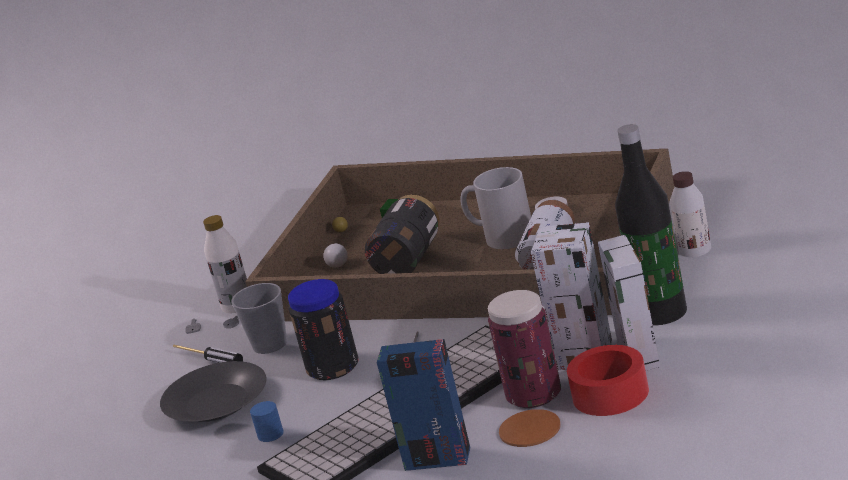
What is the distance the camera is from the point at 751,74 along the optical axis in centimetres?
362.2

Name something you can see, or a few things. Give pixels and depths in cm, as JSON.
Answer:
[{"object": "jar", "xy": [402, 235], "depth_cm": 315.7}, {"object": "bottle", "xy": [649, 230], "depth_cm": 283.4}]

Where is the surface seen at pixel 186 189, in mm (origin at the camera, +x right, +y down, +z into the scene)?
(-442, -94, 3705)

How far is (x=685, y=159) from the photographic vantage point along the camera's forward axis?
3370 millimetres

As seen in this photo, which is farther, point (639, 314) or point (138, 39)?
point (138, 39)

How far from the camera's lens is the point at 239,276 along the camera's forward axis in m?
3.20

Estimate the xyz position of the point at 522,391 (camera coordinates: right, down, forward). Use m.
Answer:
(0.137, 0.210, 2.761)

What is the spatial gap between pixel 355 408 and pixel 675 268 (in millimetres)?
504

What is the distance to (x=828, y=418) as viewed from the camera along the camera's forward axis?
2.60 meters

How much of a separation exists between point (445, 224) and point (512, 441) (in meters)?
0.70

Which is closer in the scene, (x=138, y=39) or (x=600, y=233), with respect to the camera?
(x=600, y=233)

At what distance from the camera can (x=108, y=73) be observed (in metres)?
4.35

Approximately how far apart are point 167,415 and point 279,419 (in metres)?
0.19

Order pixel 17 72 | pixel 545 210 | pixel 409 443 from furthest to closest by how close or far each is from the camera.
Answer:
pixel 17 72 > pixel 545 210 > pixel 409 443

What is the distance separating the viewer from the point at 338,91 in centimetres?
397.6

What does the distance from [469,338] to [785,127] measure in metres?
0.78

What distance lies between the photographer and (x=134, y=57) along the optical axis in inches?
173.64

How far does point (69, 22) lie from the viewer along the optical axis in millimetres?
4725
